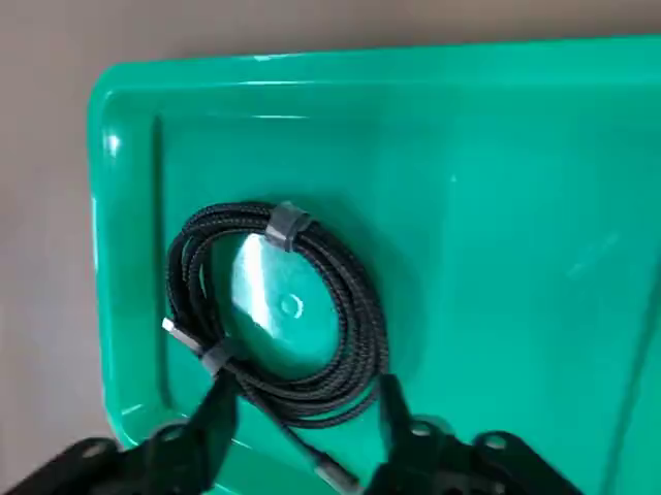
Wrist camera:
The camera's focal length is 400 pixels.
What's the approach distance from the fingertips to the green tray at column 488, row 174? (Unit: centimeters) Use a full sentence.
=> The gripper's remaining advance to be level with the green tray at column 488, row 174 is 3.5cm.
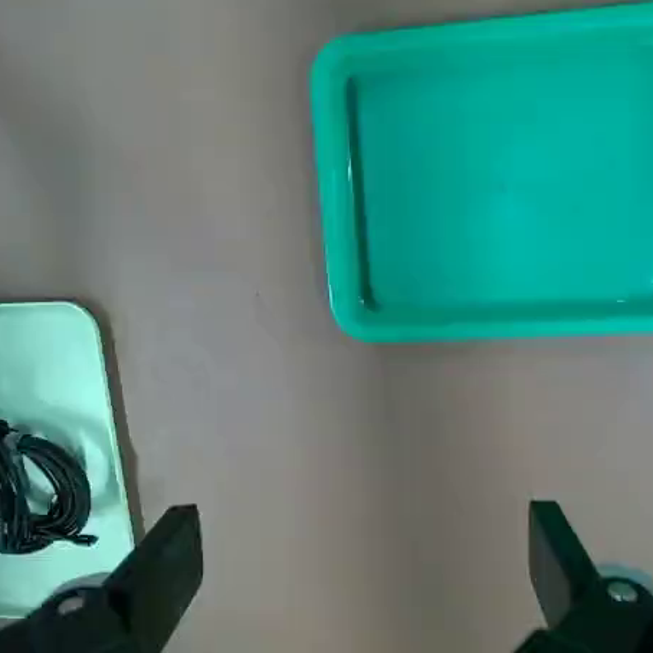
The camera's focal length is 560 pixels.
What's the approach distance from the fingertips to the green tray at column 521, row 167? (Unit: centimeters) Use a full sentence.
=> The gripper's remaining advance to be level with the green tray at column 521, row 167 is 35.7cm.
